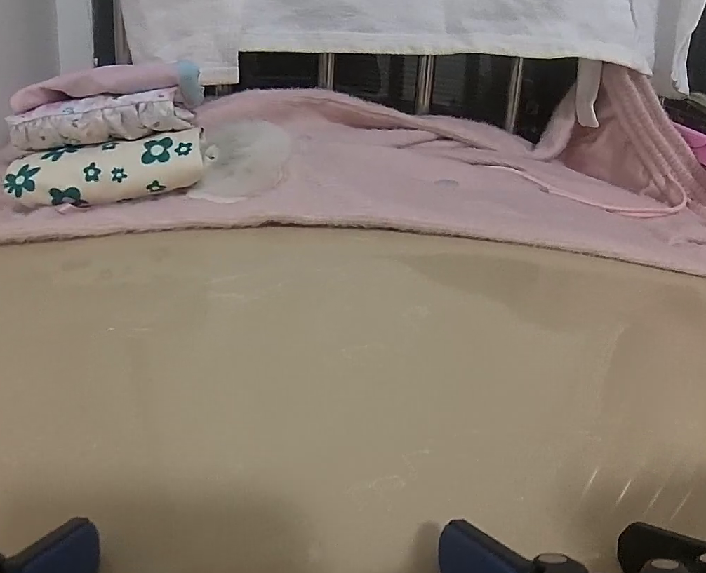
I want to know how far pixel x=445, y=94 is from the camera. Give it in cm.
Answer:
70.9 cm.
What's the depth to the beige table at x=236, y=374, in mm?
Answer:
About 226 mm.
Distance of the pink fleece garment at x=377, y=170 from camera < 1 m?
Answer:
Yep.
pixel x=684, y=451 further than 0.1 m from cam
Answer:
Yep.
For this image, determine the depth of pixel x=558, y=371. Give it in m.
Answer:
0.258 m from the camera.
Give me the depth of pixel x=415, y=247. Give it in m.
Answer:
0.381 m, roughly.
